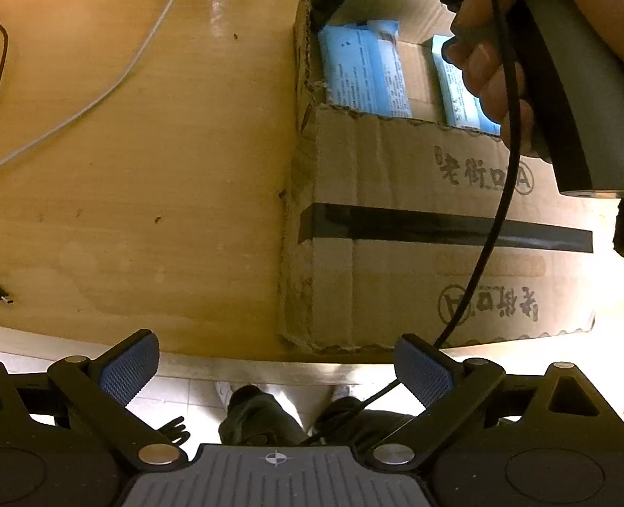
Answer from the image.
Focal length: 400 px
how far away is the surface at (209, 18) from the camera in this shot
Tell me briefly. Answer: Close to 29.4 cm.
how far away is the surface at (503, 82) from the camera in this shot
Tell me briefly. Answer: Close to 13.6 cm.
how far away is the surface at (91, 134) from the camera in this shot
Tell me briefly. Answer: Close to 26.0 cm.
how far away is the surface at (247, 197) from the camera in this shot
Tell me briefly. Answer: Close to 28.1 cm.
